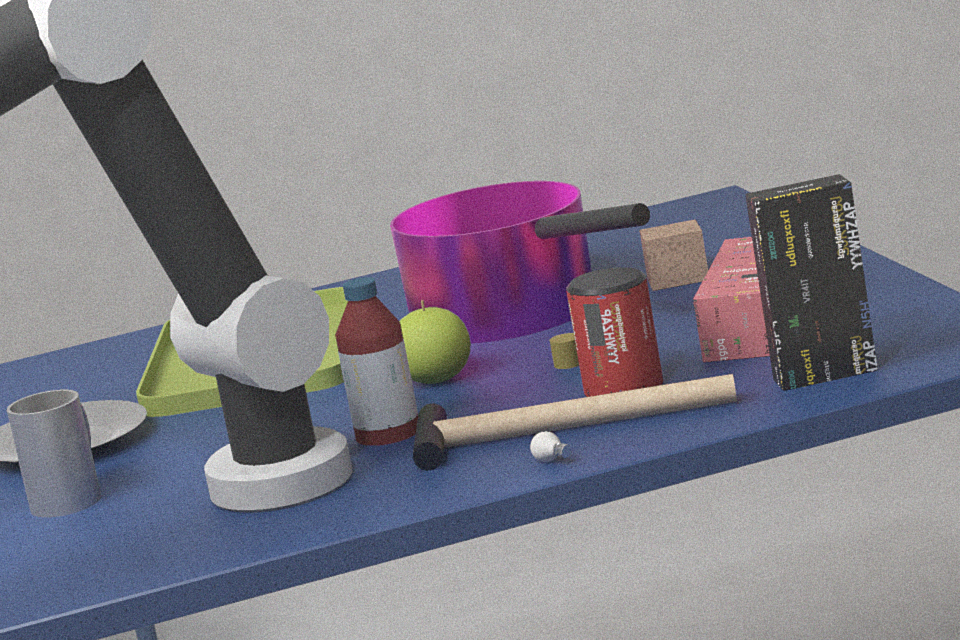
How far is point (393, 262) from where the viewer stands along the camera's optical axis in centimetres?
540.2

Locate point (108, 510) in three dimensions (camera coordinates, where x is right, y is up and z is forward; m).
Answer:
(-0.334, -0.171, 2.432)

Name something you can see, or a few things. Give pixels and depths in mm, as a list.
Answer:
- can (614, 331): 2447 mm
- cylinder (564, 351): 2595 mm

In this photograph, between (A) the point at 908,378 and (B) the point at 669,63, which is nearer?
(A) the point at 908,378

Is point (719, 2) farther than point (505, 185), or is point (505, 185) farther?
point (719, 2)

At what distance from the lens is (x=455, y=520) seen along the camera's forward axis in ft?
7.467

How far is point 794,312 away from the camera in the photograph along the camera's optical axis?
2.404m

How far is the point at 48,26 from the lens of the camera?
2.155 m

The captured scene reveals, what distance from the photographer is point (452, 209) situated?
2.883 meters

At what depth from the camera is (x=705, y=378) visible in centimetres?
241.3

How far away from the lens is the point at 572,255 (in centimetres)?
274.8

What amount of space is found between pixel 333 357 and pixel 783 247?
1.882 ft

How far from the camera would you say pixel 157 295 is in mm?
5502

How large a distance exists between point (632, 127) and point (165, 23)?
0.943 meters

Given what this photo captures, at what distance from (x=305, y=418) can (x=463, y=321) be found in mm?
389

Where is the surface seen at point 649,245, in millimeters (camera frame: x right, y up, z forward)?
(175, 77, 2792)

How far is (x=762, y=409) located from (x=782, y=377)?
0.049m

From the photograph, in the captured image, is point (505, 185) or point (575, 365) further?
point (505, 185)
